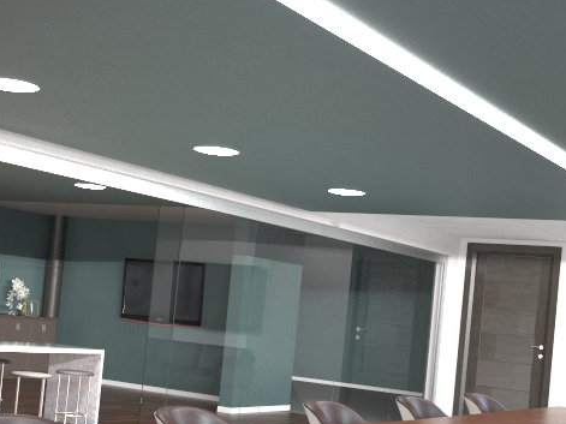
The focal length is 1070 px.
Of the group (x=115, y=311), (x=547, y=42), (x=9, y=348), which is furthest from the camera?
(x=115, y=311)

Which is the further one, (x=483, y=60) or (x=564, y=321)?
(x=564, y=321)

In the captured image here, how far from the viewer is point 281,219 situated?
8656mm

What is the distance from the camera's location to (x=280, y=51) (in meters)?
3.55

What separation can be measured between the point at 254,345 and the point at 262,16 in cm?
548

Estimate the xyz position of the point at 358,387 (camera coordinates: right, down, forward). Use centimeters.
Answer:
(72, 166, 1002)

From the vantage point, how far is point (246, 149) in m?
5.76

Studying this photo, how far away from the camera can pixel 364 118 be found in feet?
15.0

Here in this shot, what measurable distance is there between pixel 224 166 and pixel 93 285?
8.31 m

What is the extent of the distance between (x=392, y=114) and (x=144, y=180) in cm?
299

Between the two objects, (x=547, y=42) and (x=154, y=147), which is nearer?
(x=547, y=42)

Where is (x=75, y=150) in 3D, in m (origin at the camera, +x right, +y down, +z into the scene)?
(-1.25, -0.37, 6.39)

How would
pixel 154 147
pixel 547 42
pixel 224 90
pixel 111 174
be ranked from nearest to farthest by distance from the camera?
pixel 547 42
pixel 224 90
pixel 154 147
pixel 111 174

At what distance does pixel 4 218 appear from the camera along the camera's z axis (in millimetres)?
13984

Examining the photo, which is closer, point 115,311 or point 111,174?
point 111,174

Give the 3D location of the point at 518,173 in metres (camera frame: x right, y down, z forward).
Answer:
(1.25, -0.20, 5.74)

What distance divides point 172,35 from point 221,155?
2615 millimetres

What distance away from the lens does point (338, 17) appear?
305 cm

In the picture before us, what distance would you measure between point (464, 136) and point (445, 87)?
103 centimetres

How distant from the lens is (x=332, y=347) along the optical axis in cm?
953

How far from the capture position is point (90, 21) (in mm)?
3378

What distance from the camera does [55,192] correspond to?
9.25m

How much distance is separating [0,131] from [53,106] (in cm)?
102
